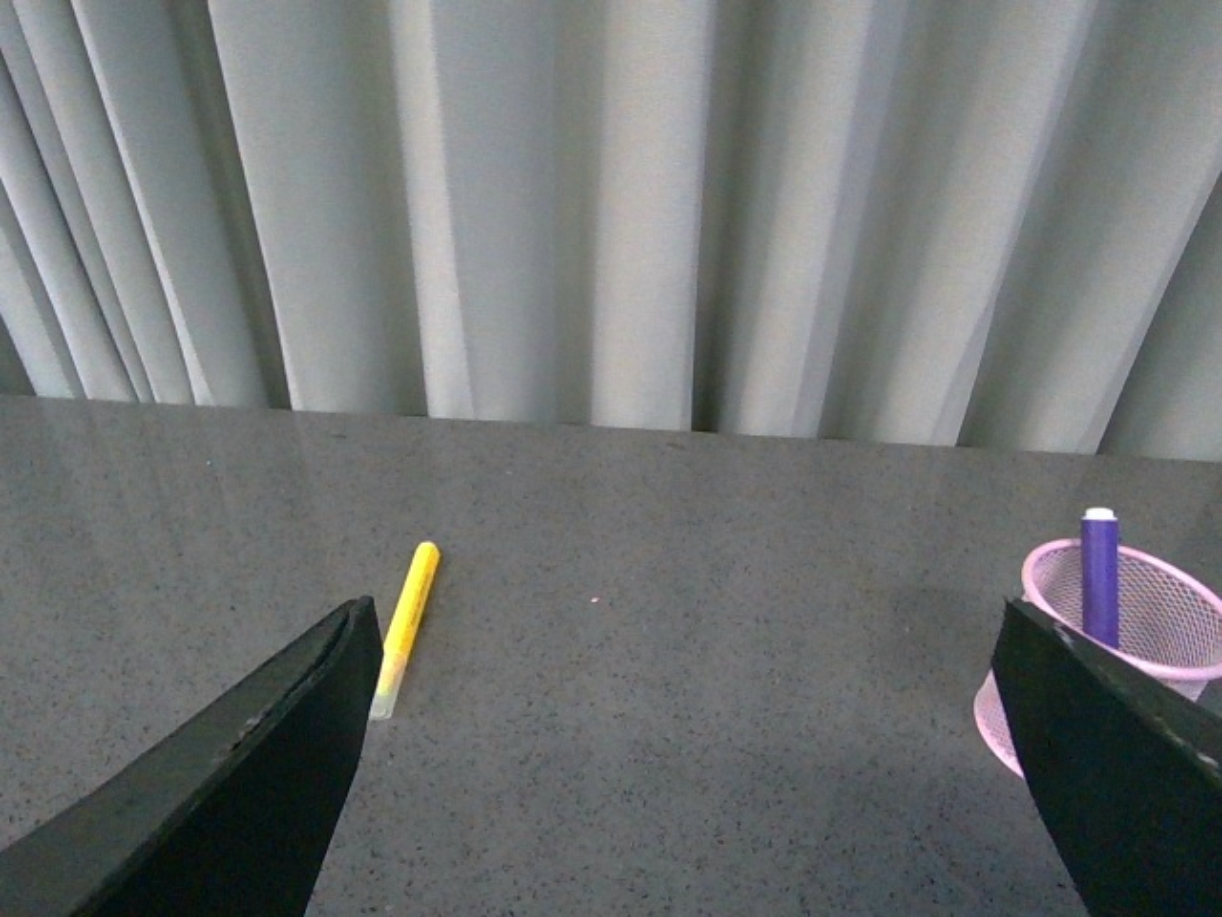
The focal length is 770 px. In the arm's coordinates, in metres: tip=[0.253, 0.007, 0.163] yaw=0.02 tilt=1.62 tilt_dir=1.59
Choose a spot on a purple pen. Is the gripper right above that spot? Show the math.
Purple pen: pixel (1100, 526)
Where the gripper would land: below the image
Offset right in the image ≈ 0.236 m
Offset up in the image ≈ 0.235 m
Image right, in the arm's axes = (cos(yaw), sin(yaw)) = (cos(0.02), sin(0.02)) = (1.000, 0.020)
Image up, in the arm's axes = (-sin(yaw), cos(yaw)) = (-0.020, 1.000)
Move = offset right × image right + offset up × image up = 0.236 × (1.000, 0.020) + 0.235 × (-0.020, 1.000) = (0.231, 0.240) m
Goal = tip + move = (0.253, 0.007) + (0.231, 0.240) = (0.484, 0.247) m
Distance to move = √(0.231² + 0.240²) = 0.333 m
Lined up (within 0.02 m)? 0.333 ≥ 0.02, so no
